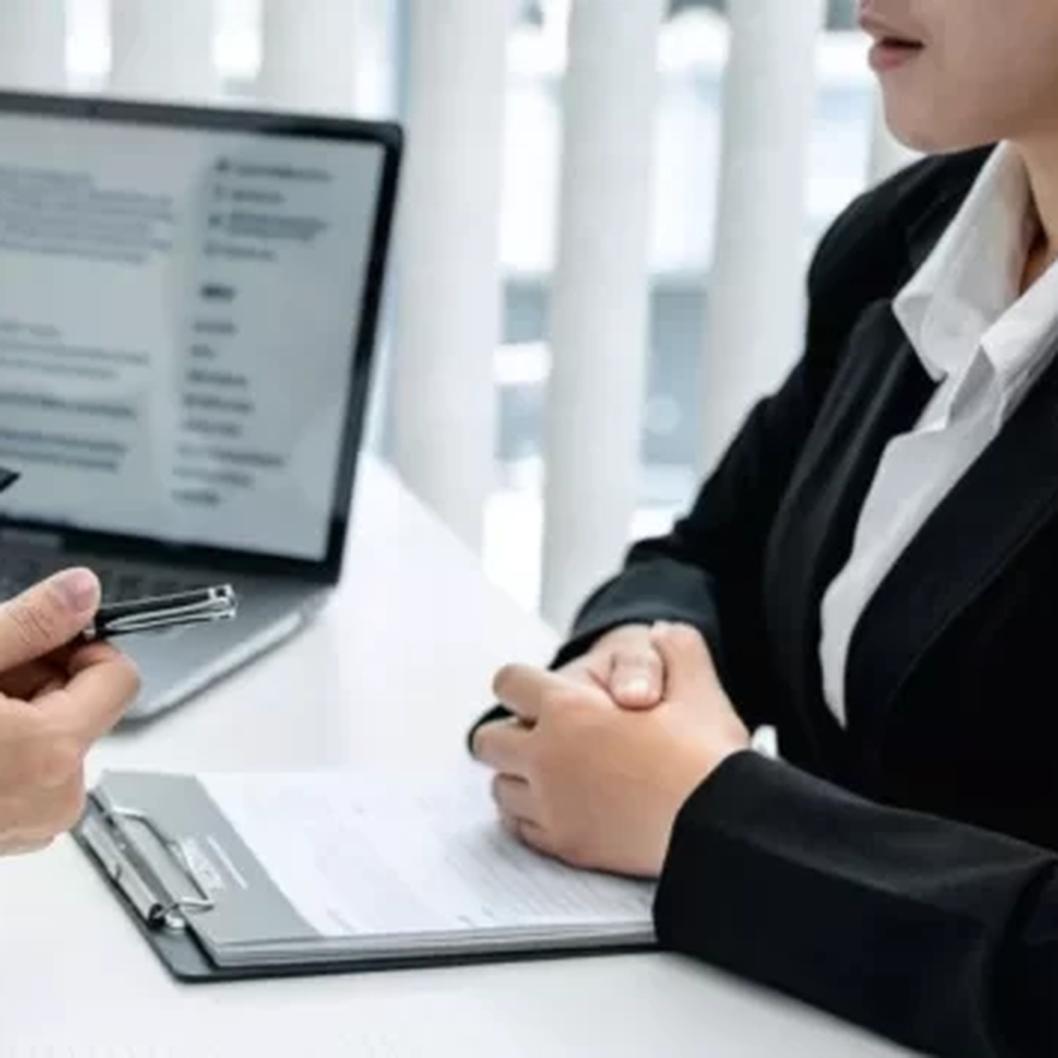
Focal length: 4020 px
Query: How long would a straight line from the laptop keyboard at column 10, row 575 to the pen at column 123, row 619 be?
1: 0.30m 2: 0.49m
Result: 2
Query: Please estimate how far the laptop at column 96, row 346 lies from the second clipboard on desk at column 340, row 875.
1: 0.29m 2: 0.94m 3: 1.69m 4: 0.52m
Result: 4
